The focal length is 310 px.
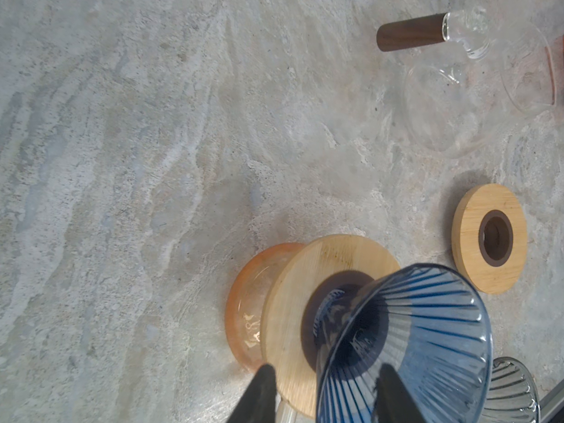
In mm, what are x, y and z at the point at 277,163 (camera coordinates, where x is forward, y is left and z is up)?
(274, 2, 39)

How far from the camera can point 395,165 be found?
1.030 ft

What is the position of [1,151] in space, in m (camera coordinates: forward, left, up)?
(0.220, 0.172, 0.036)

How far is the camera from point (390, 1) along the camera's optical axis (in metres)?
0.317

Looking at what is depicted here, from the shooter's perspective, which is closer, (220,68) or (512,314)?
(220,68)

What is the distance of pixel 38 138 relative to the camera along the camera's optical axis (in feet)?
0.739

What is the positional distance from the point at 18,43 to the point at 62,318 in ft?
0.552

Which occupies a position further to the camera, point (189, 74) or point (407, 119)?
point (407, 119)

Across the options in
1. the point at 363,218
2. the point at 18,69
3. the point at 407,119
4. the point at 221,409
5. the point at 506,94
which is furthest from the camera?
the point at 506,94

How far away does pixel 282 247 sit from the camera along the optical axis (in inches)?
10.66

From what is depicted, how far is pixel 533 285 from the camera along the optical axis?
15.10 inches

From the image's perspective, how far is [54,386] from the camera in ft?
0.739

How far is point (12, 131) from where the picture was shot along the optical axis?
22.2 centimetres

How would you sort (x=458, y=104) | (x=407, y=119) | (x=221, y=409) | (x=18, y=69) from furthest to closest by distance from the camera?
(x=458, y=104), (x=407, y=119), (x=221, y=409), (x=18, y=69)

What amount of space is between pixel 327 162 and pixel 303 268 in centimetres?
14.1

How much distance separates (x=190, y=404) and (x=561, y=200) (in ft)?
1.765

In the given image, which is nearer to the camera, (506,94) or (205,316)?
(205,316)

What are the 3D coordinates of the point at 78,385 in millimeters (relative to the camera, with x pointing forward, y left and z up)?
(229, 132, -107)

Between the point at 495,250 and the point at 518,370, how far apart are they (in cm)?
12.6

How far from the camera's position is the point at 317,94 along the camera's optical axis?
0.288m

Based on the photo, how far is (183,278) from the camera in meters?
0.250

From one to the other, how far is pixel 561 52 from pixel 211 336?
612 millimetres

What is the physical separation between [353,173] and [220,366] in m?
0.195
